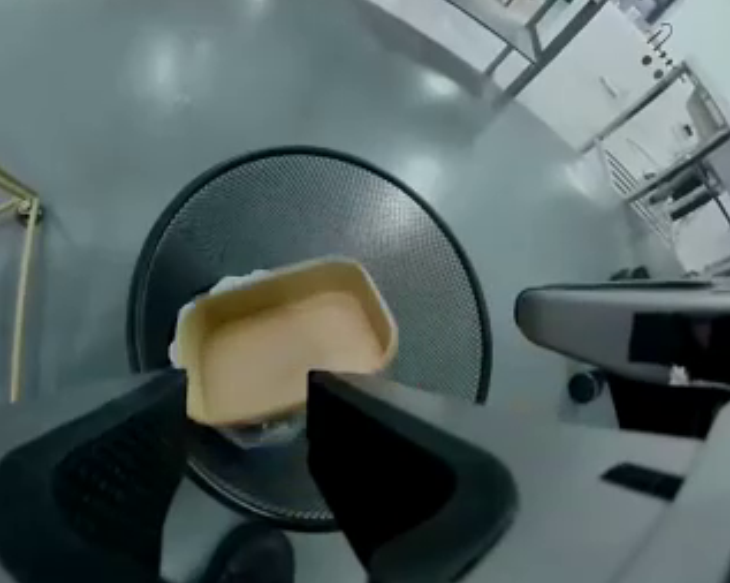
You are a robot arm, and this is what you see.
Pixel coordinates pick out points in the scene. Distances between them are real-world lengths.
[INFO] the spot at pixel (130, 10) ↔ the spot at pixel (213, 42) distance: 20.7 cm.
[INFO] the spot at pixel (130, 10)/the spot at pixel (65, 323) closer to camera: The spot at pixel (65, 323).
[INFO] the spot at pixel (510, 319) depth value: 70.0 cm.
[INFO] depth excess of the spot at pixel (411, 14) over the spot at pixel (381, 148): 95.1 cm.
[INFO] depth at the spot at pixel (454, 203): 70.8 cm.
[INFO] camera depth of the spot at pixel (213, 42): 52.9 cm.
